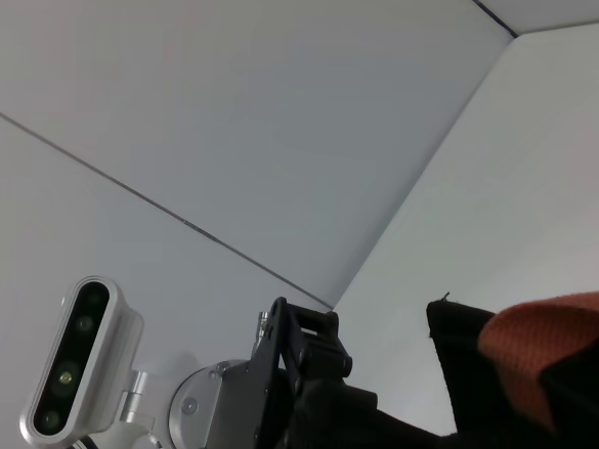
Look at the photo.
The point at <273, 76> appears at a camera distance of 69.4 centimeters.
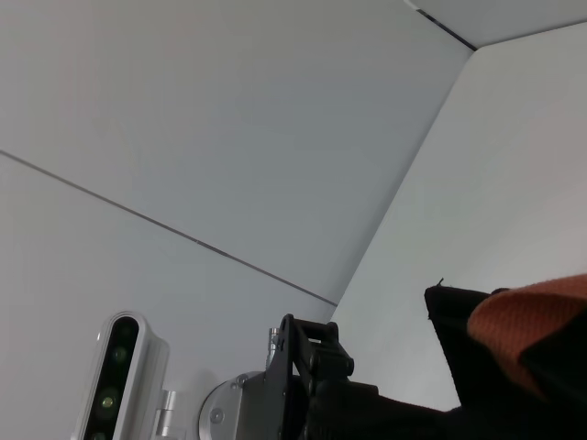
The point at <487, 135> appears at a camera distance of 62.6 centimeters.
